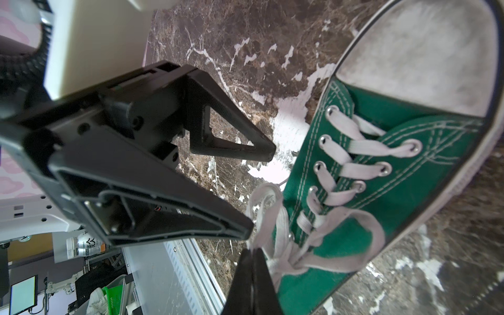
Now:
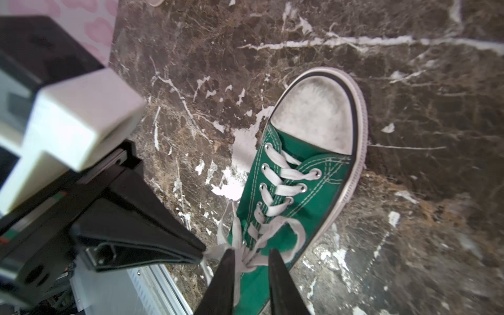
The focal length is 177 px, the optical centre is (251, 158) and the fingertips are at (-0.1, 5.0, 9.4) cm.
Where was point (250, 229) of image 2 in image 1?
[299, 221]
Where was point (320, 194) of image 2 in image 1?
[414, 179]
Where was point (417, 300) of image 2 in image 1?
out of view
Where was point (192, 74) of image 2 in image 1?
[229, 39]
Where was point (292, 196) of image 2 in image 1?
[364, 180]
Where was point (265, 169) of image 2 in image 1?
[325, 143]
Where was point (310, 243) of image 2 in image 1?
[387, 246]
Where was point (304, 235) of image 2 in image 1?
[383, 235]
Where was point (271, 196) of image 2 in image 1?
[333, 179]
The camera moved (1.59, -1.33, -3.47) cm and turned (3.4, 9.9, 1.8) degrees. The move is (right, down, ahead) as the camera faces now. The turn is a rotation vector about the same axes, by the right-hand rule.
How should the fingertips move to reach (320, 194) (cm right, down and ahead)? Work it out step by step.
Same point in image 1: (414, 179)
Lens distortion: small
Without the rotation = (414, 179) rotated by (-3.4, -9.9, -1.8) degrees = (366, 182)
Parallax in x = 366 - 320 = 46 px
Pixels from centre = 366 - 251 = 115 px
Depth = (focal length * move right - pixels from centre * move ahead) / parallax = (177 * 1.59 - 115 * (-3.47)) / 46 = (281.43 - (-399.05)) / 46 = 680.48 / 46 = 14.8 cm
Right of the camera ≈ 5.8 cm
Down from the camera ≈ 2.8 cm
From the fingertips = (right, down, depth) - fingertips = (5.8, 2.8, 14.8) - (-0.1, 5.0, 9.4) = (5.9, -2.2, 5.4) cm
Between the fingers? no
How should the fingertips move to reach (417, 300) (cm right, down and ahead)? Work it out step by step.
Same point in image 1: out of view, so can't triangulate
Depth ≈ 13.7 cm
Right of the camera ≈ 13.0 cm
Down from the camera ≈ 10.4 cm
From the fingertips = (right, down, depth) - fingertips = (13.0, 10.4, 13.7) - (-0.1, 5.0, 9.4) = (13.1, 5.4, 4.3) cm
Between the fingers? no
